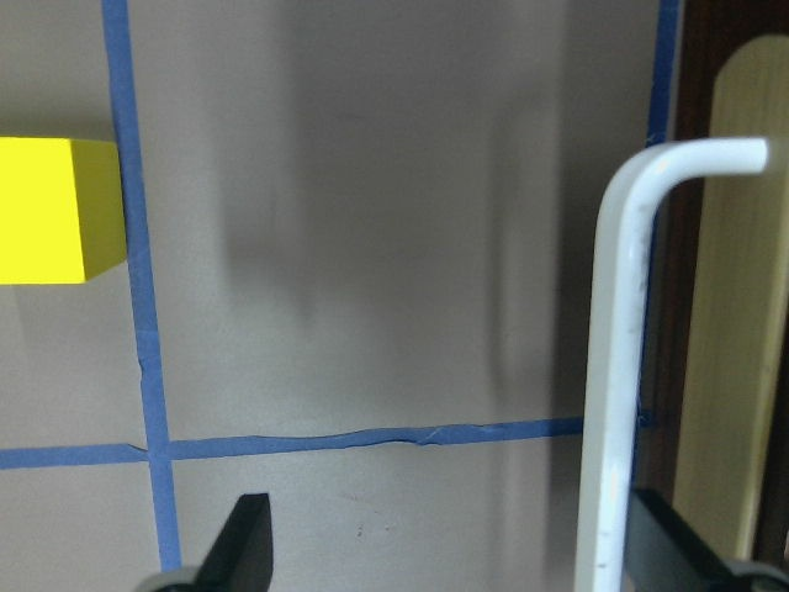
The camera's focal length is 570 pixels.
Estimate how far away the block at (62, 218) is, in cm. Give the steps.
True size ≈ 5.0 cm
Edge pixels: (62, 138), (62, 283)
Apparent size = 283 - 138 = 145 px
Depth = focal length × true size / apparent size = 570 × 5.0 / 145 = 19.7 cm
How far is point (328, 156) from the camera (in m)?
0.26
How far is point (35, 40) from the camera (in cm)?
22.8
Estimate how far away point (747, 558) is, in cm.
17.1
